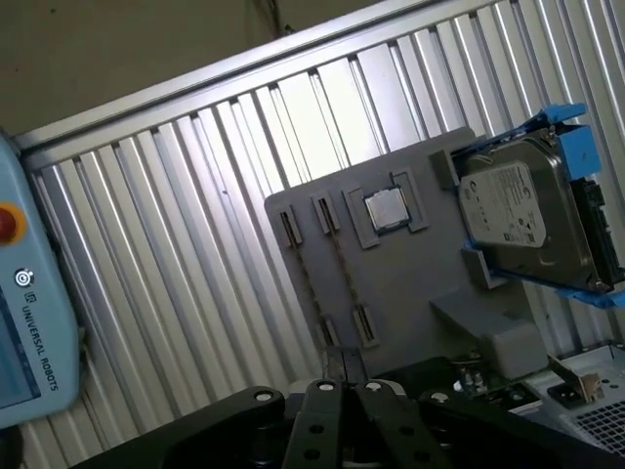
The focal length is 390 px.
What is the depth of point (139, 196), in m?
0.366
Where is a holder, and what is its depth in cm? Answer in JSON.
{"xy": [410, 283], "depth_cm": 36.4}
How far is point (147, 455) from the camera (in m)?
0.076
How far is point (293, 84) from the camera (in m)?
0.359
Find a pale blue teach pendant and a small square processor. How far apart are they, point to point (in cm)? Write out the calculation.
Pale blue teach pendant: at (29, 313), depth ~ 33.5 cm
Small square processor: at (388, 207), depth ~ 34.9 cm
Offset across the image ~ 33.0 cm
Depth offset = 34.9 - 33.5 = 1.4 cm
Total distance = sqrt(offset across the image**2 + depth offset**2) = sqrt(33.0**2 + 1.4**2) = 33.0 cm
